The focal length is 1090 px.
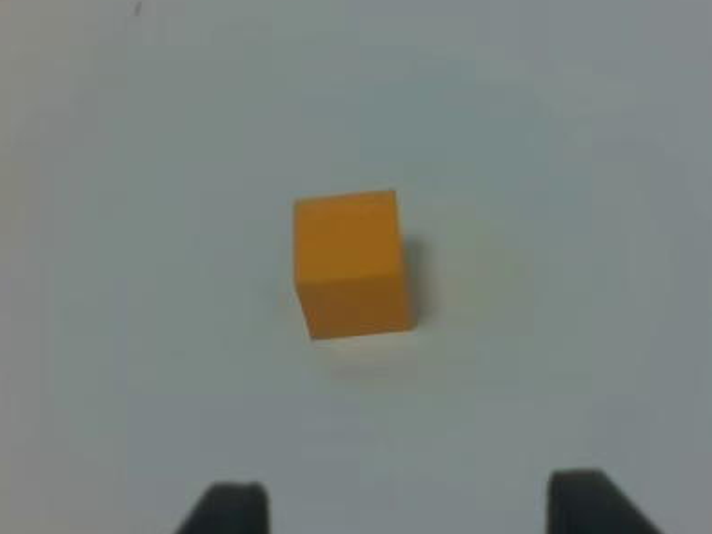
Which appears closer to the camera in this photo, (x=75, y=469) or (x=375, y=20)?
(x=75, y=469)

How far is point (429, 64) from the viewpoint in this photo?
51.1 cm

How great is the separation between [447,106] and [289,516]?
206mm

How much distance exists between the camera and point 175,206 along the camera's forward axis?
474mm

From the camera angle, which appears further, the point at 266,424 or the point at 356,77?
the point at 356,77

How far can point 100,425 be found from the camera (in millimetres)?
408

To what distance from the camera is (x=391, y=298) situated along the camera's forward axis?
0.40 m

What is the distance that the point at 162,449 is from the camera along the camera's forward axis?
0.40 m

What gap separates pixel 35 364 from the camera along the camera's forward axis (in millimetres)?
429

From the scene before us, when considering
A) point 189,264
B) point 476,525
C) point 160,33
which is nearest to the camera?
point 476,525

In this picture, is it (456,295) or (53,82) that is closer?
(456,295)

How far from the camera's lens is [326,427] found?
0.40m

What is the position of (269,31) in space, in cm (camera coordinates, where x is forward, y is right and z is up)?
(54.0, -4.3, 11.6)

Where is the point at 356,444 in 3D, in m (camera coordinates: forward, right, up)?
(0.391, 0.000, -0.063)

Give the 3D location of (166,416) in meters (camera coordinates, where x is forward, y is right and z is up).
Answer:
(0.408, -0.071, -0.056)

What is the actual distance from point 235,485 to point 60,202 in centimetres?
16.7

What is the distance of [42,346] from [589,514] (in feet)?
1.19

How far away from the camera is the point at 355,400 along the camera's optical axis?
0.40 metres

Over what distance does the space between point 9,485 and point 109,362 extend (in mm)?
58

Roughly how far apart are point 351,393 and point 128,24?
0.835 feet

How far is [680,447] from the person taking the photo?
376mm

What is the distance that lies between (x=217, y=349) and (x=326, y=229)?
67 millimetres

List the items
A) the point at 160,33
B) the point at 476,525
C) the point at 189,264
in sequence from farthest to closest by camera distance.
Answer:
the point at 160,33 → the point at 189,264 → the point at 476,525
